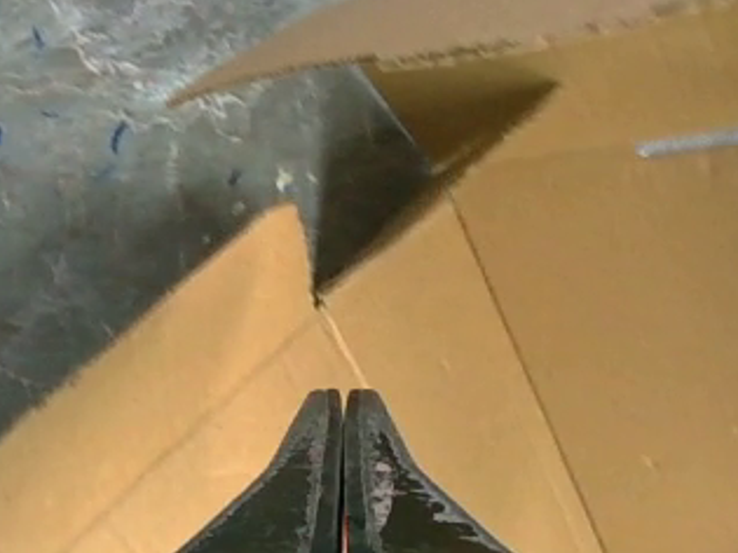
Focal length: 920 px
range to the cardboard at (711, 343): 25 cm
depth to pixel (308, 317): 24 cm
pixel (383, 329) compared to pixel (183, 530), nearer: pixel (183, 530)
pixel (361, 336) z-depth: 25 cm
